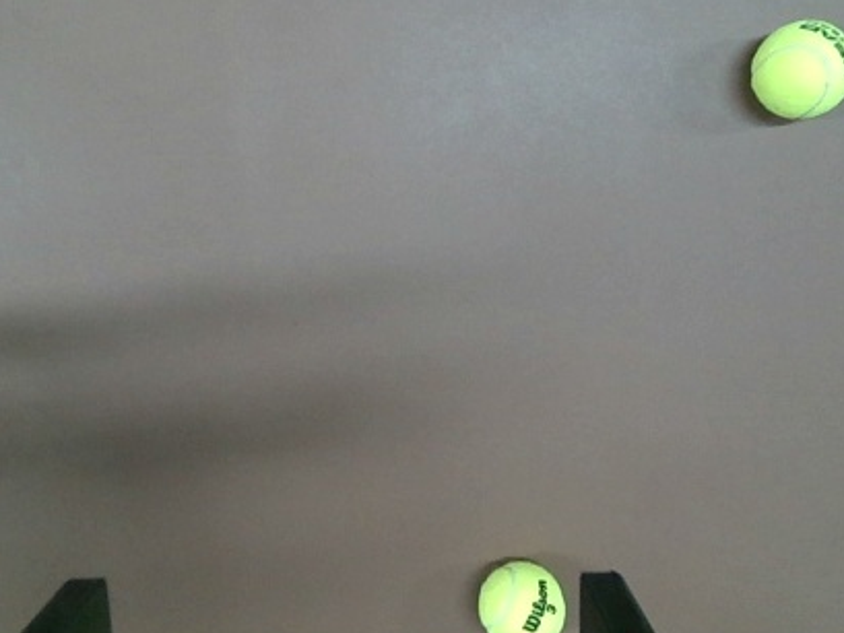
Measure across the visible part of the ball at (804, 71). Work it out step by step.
True span ~ 6.4 cm
Opposite edges: (804, 21), (804, 118)
Apparent span = 118 - 21 = 97 px
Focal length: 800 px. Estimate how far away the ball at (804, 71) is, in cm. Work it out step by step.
Distance = focal length * true span / apparent span = 800 * 6.4 / 97 = 52.8 cm
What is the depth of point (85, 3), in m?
0.593
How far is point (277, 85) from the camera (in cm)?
60.0
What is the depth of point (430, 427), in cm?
64.5
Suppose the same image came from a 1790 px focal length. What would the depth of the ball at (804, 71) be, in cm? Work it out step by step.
Distance = focal length * true span / apparent span = 1790 * 6.4 / 97 = 118.1 cm
